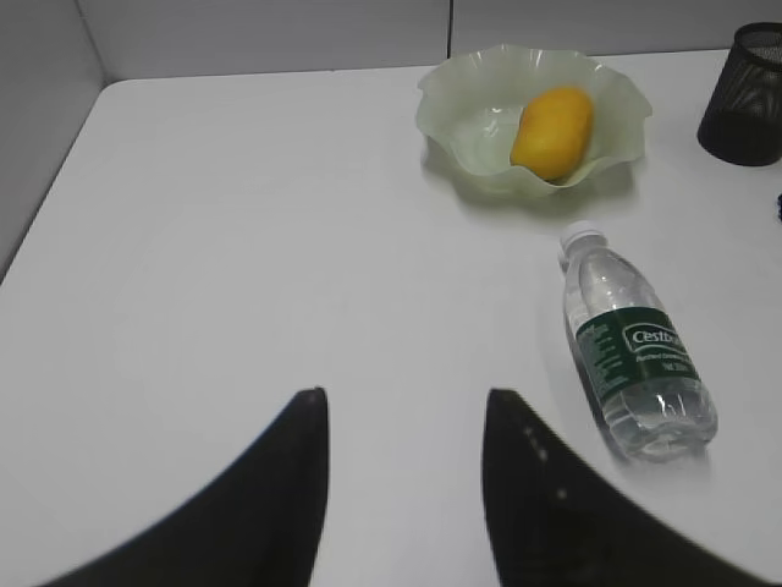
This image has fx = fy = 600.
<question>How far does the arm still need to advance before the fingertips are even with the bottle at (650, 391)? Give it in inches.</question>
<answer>7.7 inches</answer>
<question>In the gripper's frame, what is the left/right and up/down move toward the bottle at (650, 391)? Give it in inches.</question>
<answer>5.6 inches to the right / 4.3 inches down</answer>
